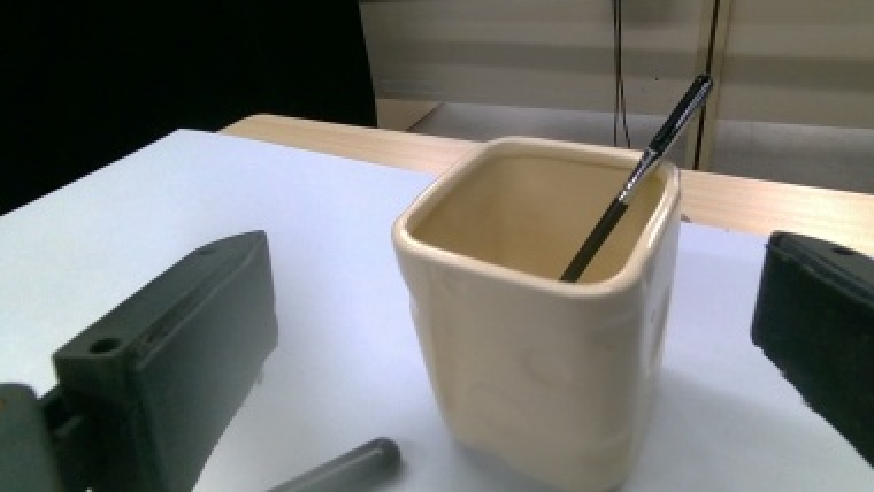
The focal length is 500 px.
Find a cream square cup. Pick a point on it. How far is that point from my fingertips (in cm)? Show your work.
Where the fingertips would meet: pixel (507, 244), depth ≈ 11.2 cm
Cream square cup: pixel (541, 348), depth ≈ 14.4 cm
Forward = object depth − fingertip depth = 14.4 − 11.2 = 3.2 cm
Right of the fingertips ≈ 1.2 cm
Down from the fingertips ≈ 3.2 cm
Total distance = √(forward² + right² + down²) = √(3.2² + 1.2² + 3.2²) = 4.7 cm
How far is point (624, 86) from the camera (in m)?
1.406
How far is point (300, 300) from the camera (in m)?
0.307
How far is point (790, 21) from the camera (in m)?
1.154
